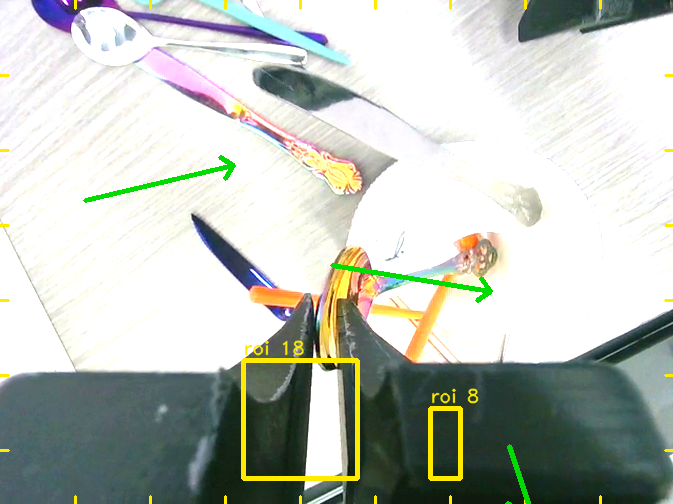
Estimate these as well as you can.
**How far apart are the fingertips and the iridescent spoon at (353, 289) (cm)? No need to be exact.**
1 centimeter.

